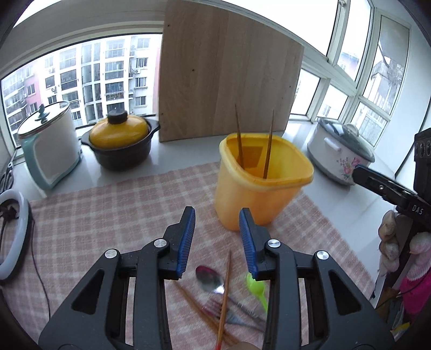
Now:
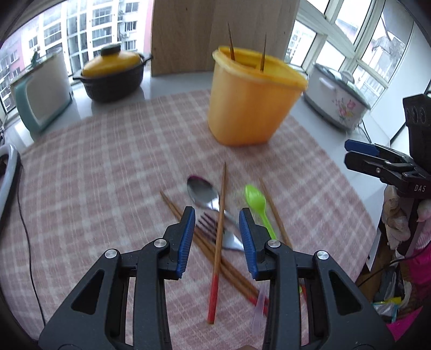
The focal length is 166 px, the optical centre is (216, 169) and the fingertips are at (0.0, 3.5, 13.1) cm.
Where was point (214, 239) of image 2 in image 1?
[219, 316]
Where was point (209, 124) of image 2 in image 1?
[216, 208]
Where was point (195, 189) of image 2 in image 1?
[202, 279]
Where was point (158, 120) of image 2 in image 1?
[166, 201]
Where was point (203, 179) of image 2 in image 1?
[210, 268]
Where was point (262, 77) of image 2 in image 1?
[266, 184]
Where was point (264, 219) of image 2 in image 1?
[262, 299]
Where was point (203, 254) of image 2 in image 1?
[209, 327]
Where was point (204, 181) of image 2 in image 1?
[210, 271]
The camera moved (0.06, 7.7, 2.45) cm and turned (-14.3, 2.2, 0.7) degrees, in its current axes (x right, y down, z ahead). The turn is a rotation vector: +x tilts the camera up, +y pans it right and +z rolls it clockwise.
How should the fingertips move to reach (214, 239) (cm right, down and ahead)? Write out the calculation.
Same point in image 1: (219, 316)
Lens distortion: too large to triangulate
Depth by eye ≈ 18.8 cm
Right of the camera ≈ -0.1 cm
Down from the camera ≈ 8.4 cm
Offset = (right, down, depth) − fingertips = (-0.1, 8.4, 18.8) − (0.0, 3.5, 13.1) = (-0.1, 4.9, 5.7) cm
If I closed now, would that point be between the fingertips? no
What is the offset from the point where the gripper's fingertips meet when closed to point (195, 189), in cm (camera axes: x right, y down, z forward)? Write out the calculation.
Same point in image 1: (202, 279)
Lens distortion: too large to triangulate
Depth by eye ≈ 21.2 cm
Right of the camera = (x − centre x) × depth / focal length = (195 − 216) × 21.2 / 166 = -2.7 cm
Down from the camera = (y − centre y) × depth / focal length = (189 − 169) × 21.2 / 166 = 2.6 cm
Offset = (right, down, depth) − fingertips = (-2.7, 2.6, 21.2) − (0.0, 3.5, 13.1) = (-2.7, -0.9, 8.1) cm
If I closed now, would that point be between the fingertips? no
